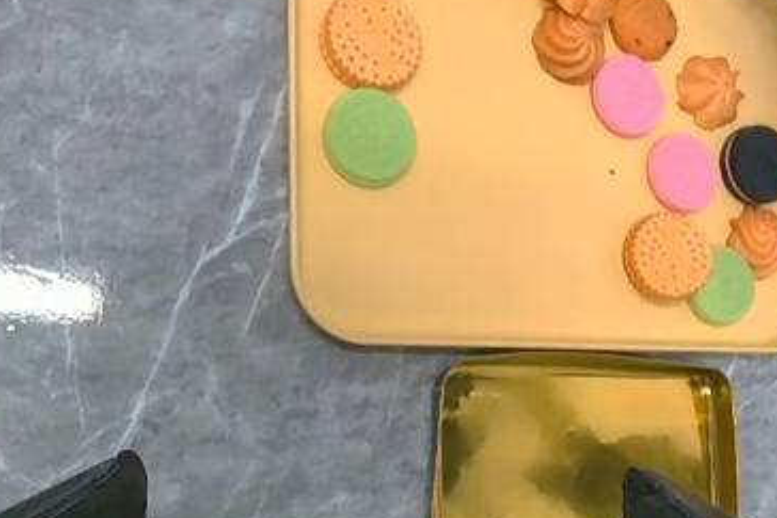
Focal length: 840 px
If the yellow tray at (541, 429) stays put, which way does the green cookie at (366, 133) go to reach it, right or left?
Answer: Right.
Keeping the yellow tray at (541, 429) where it is, which way must the tan cookie at (370, 35) be moved to reach it, right or left?
Answer: Right.
Relative to the photo, should the yellow tray at (541, 429) be pushed down or up so it arrives at the green cookie at (366, 133)?
Answer: Up.
Looking at the gripper camera image, is the green cookie at (366, 133) wider than 20 mm?
Answer: Yes.
For the tan cookie at (370, 35) to reach the yellow tray at (541, 429), which vertical direction in the image does it need to move?
Answer: Down.
